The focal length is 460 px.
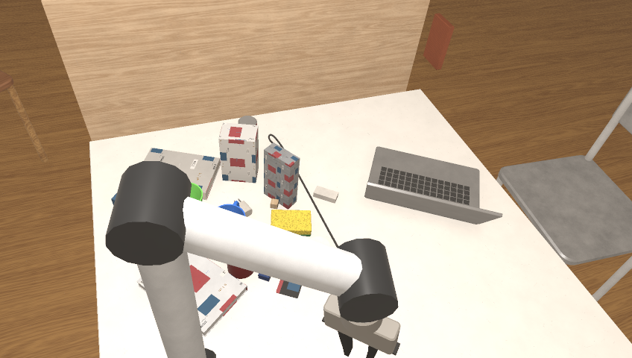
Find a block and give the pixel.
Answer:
(326,194)

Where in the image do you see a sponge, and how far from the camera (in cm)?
(292, 221), 120.4 cm

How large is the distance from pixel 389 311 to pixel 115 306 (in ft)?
2.294

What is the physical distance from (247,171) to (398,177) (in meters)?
0.440

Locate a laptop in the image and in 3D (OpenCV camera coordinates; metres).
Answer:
(428,183), at (0.330, 0.014, 1.356)

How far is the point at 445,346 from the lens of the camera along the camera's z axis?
1.029 m

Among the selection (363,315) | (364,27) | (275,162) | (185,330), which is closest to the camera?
(363,315)

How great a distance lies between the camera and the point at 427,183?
1.356m

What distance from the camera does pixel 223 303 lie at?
3.400ft

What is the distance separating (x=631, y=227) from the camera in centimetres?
159.7

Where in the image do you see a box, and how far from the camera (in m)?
(281, 174), 1.189 m

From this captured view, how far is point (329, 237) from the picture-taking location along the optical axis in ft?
3.970

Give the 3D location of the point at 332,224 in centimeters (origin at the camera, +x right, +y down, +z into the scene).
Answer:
(4.3, 12.3, 124.0)

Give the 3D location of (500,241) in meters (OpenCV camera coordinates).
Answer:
(0.496, 0.167, 1.247)

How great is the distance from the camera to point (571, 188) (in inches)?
67.26

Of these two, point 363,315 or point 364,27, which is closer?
point 363,315

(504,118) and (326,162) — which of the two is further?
(504,118)

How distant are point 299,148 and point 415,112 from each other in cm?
45.6

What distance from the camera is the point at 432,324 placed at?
3.487 feet

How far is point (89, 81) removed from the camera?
4.448 ft

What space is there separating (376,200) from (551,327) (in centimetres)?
52.5
